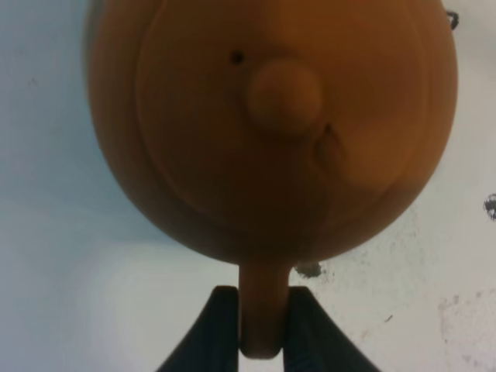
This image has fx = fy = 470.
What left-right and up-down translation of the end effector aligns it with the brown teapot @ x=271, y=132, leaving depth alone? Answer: 0.001 m right, then 0.049 m up
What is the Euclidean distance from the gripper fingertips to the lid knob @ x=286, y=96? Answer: 0.057 m
